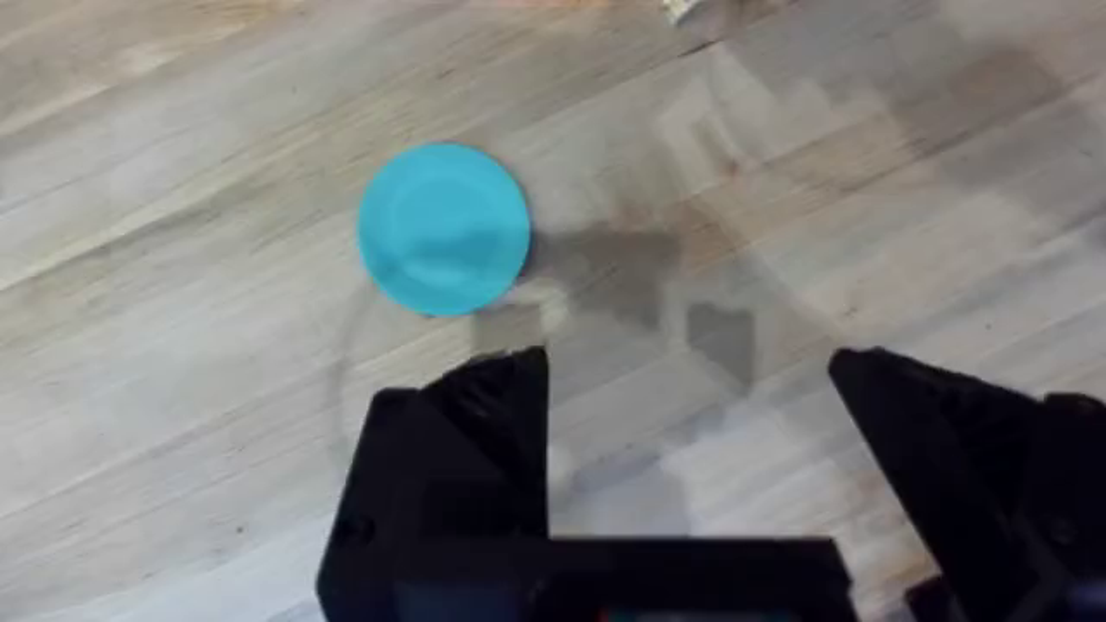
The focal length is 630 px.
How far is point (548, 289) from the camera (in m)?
0.431
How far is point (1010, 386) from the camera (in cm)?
44.5
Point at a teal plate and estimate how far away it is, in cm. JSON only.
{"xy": [443, 225], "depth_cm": 42.3}
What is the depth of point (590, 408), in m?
0.434
